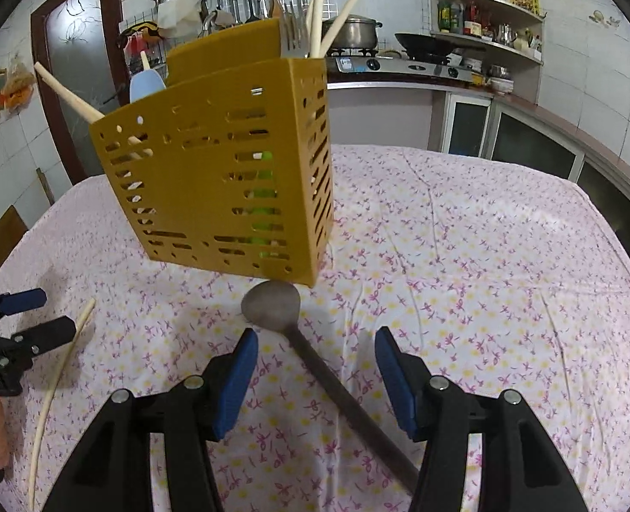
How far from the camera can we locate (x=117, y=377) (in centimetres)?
12.3

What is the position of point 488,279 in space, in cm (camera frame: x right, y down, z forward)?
(12.2, 1.6, 15.5)

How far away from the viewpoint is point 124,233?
233 millimetres

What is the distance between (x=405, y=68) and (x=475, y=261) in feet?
3.417

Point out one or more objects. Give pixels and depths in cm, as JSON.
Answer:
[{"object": "metal spoon", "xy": [314, 367], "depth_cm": 12.6}, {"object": "pale blue spatula", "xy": [145, 84], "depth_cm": 14.2}, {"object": "yellow utensil holder", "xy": [215, 174], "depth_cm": 12.5}]

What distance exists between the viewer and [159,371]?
0.129m

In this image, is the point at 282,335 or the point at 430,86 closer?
the point at 282,335

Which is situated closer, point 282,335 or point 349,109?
point 282,335

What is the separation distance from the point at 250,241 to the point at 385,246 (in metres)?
0.095

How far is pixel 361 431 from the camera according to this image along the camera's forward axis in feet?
0.331

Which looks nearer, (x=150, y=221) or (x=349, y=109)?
(x=150, y=221)

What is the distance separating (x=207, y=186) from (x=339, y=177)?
0.528 feet

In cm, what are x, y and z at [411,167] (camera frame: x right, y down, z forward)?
(10.8, -10.0, 27.0)

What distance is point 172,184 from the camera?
0.135 metres

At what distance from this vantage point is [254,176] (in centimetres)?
12.2

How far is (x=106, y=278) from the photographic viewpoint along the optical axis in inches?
7.42

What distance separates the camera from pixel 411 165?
273 mm

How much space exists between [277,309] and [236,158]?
0.287 ft
